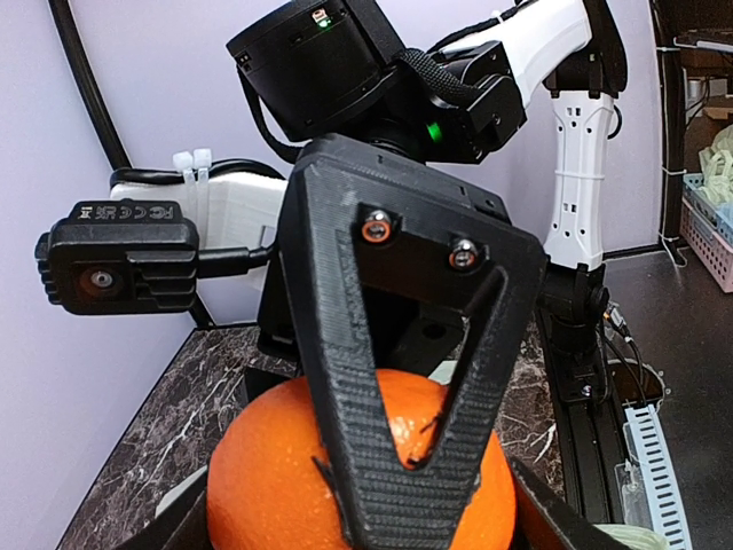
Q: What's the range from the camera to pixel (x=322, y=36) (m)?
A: 0.139 meters
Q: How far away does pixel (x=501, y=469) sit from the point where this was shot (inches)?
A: 2.9 inches
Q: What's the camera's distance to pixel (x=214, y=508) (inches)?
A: 2.7 inches
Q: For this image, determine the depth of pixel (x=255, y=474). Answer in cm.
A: 6.5 centimeters
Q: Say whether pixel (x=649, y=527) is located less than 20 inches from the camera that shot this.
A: yep
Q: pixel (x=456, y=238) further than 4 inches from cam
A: nope
